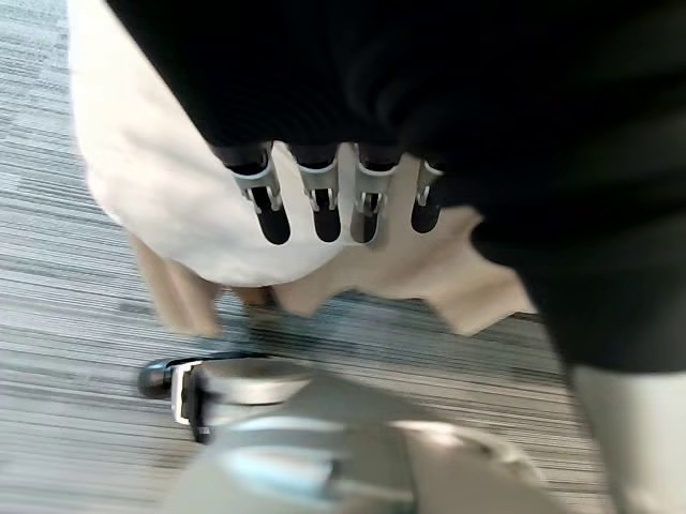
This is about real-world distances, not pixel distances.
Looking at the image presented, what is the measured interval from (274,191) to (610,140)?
116mm

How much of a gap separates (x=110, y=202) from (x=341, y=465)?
217 millimetres

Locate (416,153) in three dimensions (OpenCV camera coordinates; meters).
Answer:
(0.014, -0.024, 0.068)

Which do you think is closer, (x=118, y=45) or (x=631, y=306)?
(x=631, y=306)

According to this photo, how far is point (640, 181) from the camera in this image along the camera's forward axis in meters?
0.05

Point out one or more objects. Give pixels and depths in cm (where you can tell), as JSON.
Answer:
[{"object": "beige bed skirt", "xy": [429, 269]}, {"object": "white duvet", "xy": [162, 182], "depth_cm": 19.9}]

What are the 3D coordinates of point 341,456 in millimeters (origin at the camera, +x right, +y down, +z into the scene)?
(-6, 113, 194)

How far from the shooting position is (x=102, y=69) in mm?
175

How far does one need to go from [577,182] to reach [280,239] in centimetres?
13.5

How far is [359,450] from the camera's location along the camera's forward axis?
0.20 metres

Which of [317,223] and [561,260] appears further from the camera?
[317,223]

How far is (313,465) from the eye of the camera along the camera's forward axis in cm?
19.3

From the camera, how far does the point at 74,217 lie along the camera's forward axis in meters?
0.52

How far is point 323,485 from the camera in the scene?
7.22 inches

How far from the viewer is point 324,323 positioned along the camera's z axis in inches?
21.87

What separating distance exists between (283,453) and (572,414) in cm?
60.5

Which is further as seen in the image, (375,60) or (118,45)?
(118,45)

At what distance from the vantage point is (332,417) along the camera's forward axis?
221mm
